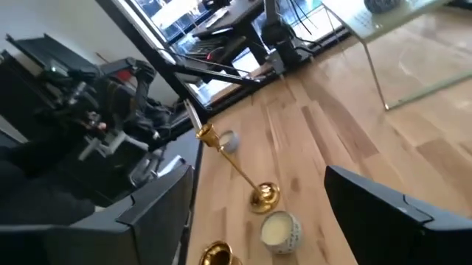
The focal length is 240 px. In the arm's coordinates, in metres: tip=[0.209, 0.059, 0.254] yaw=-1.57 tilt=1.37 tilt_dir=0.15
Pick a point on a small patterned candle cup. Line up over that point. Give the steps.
Small patterned candle cup: at (280, 231)
Spot straight below the gripper: below the picture
Error right in the picture: about -0.104 m
Error up in the picture: about 0.131 m
Picture right, in the arm's axes = (cos(yaw), sin(yaw)) = (cos(-1.57), sin(-1.57)) = (0.001, -1.000)
Picture up, in the arm's axes = (-sin(yaw), cos(yaw)) = (1.000, 0.001)
Move = error right * picture right + error up * picture up = -0.104 * (0.001, -1.000) + 0.131 * (1.000, 0.001) = (0.131, 0.104) m
New position = tip + move = (0.209, 0.059) + (0.131, 0.104) = (0.340, 0.163) m
Length of the move = sqrt(0.131^2 + 0.104^2) = 0.167 m
Lined up to begin with (within 0.02 m)? 0.167 >= 0.02, so no
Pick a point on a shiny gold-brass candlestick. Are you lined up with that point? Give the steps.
Shiny gold-brass candlestick: at (265, 198)
Spot straight below the gripper: below the picture
Error right in the picture: about -0.135 m
Error up in the picture: about 0.223 m
Picture right, in the arm's axes = (cos(yaw), sin(yaw)) = (cos(-1.57), sin(-1.57)) = (0.001, -1.000)
Picture up, in the arm's axes = (-sin(yaw), cos(yaw)) = (1.000, 0.001)
Move = error right * picture right + error up * picture up = -0.135 * (0.001, -1.000) + 0.223 * (1.000, 0.001) = (0.223, 0.135) m
New position = tip + move = (0.209, 0.059) + (0.223, 0.135) = (0.432, 0.194) m
Length of the move = sqrt(0.223^2 + 0.135^2) = 0.261 m
Lined up (within 0.02 m)? 0.261 >= 0.02, so no
